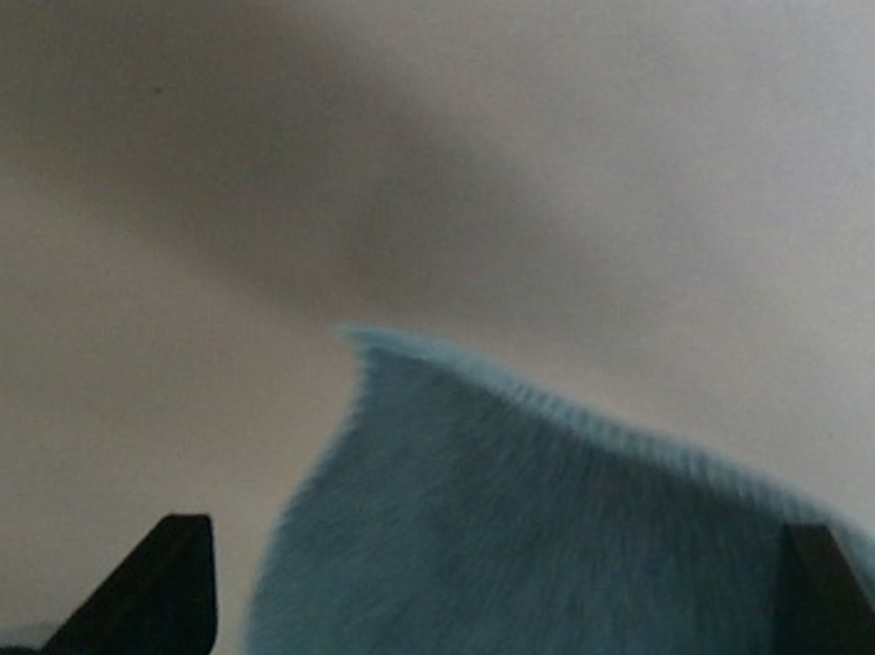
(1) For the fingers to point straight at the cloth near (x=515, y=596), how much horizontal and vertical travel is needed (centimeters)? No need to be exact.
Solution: 0cm to the right / 2cm down
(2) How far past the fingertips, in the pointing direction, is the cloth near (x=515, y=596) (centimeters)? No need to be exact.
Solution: 3cm
